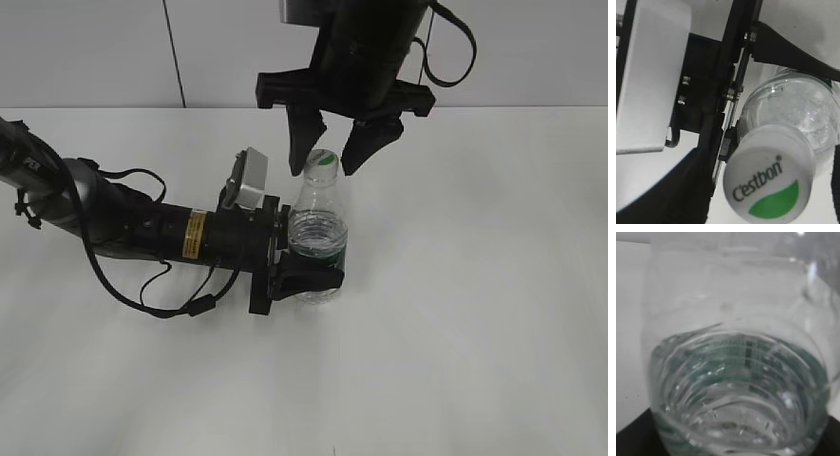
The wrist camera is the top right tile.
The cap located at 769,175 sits 0.5 inches from the gripper's fingertips.
